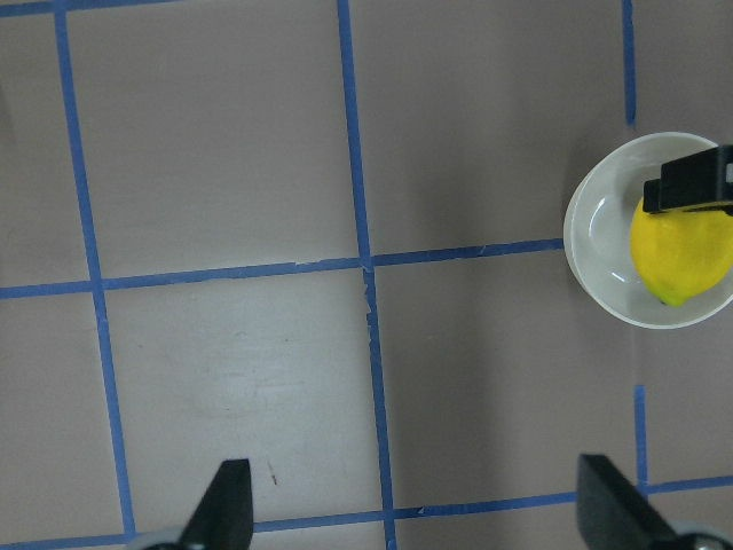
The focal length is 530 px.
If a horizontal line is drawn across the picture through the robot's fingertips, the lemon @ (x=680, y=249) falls above it.
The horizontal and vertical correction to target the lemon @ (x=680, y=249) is 0.215m to the right and 0.052m up.
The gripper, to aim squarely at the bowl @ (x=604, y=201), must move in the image up.
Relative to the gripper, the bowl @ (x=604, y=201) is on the right.
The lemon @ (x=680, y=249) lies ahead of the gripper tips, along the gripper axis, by 0.240m.
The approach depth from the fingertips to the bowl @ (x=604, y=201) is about 0.325m.
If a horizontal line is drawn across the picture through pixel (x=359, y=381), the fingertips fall below it.
